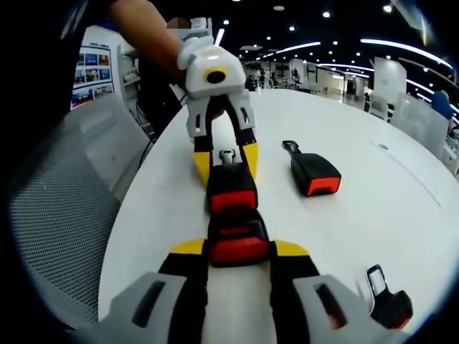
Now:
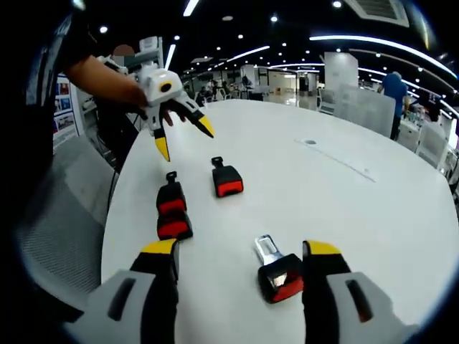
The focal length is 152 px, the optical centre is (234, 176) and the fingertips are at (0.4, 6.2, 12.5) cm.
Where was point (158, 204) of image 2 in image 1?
[209, 193]
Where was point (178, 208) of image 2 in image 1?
[247, 205]
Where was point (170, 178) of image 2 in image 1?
[226, 158]
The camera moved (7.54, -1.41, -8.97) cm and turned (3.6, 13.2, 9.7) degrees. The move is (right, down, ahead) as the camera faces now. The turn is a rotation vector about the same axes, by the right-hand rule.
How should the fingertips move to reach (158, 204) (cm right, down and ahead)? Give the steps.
Match in image 1: (209, 193)
Lens distortion: too large to triangulate
Depth by eye ≈ 22.1 cm
Right of the camera ≈ -12.4 cm
Down from the camera ≈ 4.6 cm
From the fingertips = (right, down, depth) - fingertips = (-12.4, 4.6, 22.1) - (0.4, 6.2, 12.5) = (-12.8, -1.6, 9.6) cm
Is that point where the fingertips would close? no
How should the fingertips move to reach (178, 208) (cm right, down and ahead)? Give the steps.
Match in image 1: (247, 205)
Lens distortion: too large to triangulate
Depth by eye ≈ 22.7 cm
Right of the camera ≈ -8.9 cm
Down from the camera ≈ 5.2 cm
From the fingertips = (right, down, depth) - fingertips = (-8.9, 5.2, 22.7) - (0.4, 6.2, 12.5) = (-9.3, -1.0, 10.2) cm
Is that point where the fingertips would close? no
